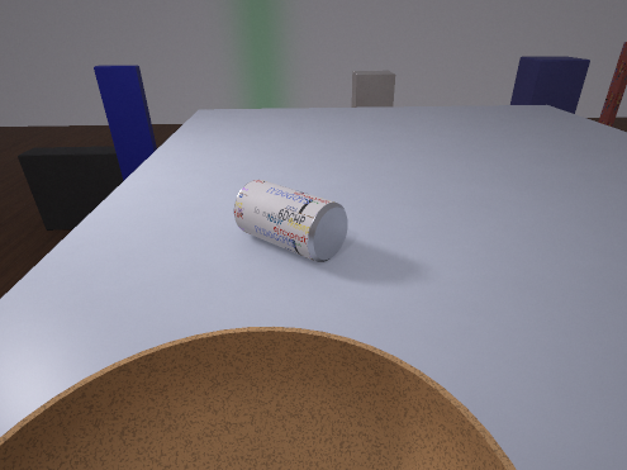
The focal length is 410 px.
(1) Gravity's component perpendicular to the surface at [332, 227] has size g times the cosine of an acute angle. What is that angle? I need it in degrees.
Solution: Approx. 90 deg
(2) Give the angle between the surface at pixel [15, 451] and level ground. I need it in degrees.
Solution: Approx. 88 deg
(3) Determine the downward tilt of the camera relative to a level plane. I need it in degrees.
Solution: Approx. 26 deg
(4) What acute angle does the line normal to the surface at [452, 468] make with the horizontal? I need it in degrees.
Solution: Approx. 17 deg
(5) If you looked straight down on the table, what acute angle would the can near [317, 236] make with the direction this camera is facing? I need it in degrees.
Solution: Approx. 49 deg
